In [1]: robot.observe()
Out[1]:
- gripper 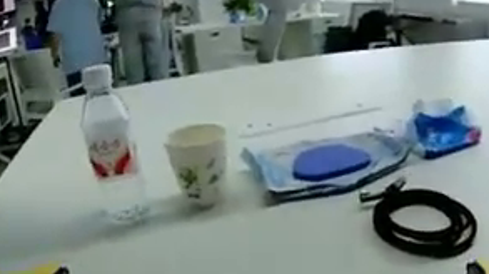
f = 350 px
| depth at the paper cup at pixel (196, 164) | 376 mm. |
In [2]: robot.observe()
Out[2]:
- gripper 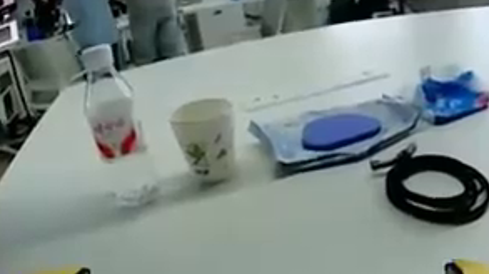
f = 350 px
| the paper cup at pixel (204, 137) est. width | 62 mm. |
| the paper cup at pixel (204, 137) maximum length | 97 mm. |
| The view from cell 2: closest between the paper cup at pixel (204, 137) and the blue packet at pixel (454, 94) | The paper cup. |
